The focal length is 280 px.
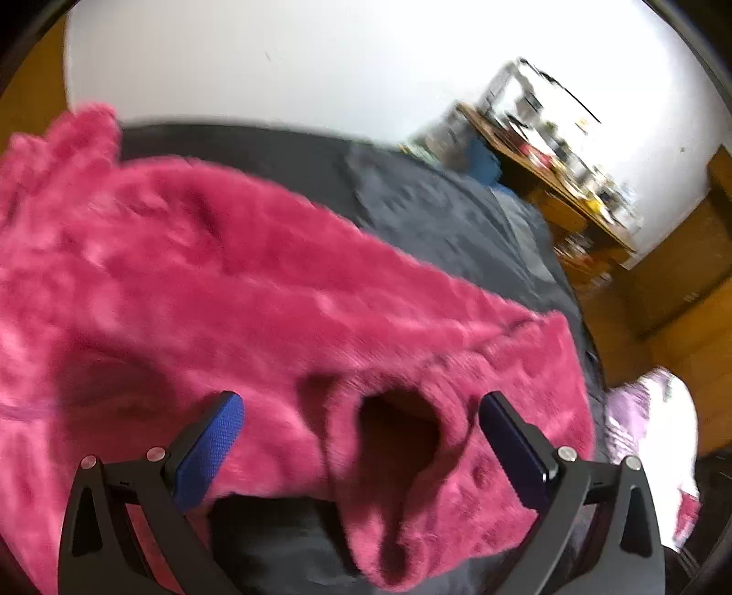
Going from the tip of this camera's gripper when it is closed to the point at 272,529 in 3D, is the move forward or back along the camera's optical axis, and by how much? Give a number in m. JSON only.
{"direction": "back", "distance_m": 0.027}

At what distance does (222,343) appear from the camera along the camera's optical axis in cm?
12.5

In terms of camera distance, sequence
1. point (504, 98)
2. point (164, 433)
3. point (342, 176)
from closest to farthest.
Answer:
point (164, 433) → point (342, 176) → point (504, 98)

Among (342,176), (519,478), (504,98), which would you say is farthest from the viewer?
(504,98)

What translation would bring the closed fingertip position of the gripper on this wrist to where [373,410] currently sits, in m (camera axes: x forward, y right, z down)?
(0.001, 0.005, 0.015)

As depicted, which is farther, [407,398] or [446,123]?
[446,123]

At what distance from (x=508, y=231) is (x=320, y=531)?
339 millimetres

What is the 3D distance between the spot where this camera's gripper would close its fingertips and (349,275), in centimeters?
6.7

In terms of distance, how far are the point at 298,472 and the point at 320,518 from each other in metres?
0.039

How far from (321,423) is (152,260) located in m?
0.131

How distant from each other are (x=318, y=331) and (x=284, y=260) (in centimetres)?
5.1

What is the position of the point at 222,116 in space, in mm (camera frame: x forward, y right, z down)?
(977, -668, -921)

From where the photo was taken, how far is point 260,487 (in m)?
0.098

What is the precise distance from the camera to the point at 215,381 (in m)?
0.116

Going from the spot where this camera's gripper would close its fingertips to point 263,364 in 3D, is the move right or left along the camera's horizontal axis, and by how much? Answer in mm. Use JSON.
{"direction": "left", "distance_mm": 47}

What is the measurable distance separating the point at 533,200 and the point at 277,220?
4.031 feet

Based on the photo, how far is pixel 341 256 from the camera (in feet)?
0.562

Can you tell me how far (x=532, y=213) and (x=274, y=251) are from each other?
0.372 metres

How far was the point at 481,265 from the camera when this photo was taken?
24.5 centimetres

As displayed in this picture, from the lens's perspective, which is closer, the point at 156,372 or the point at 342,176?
the point at 156,372

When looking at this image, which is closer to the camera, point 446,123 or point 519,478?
point 519,478

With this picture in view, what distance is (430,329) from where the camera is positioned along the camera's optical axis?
6.10 inches

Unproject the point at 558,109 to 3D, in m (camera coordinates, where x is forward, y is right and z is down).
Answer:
(0.886, 1.007, -1.027)

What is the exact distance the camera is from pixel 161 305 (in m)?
0.120

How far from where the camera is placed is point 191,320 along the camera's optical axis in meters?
0.125

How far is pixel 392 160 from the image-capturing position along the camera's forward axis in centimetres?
28.1

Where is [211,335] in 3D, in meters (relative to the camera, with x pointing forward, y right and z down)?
(0.125, -0.075, 0.013)
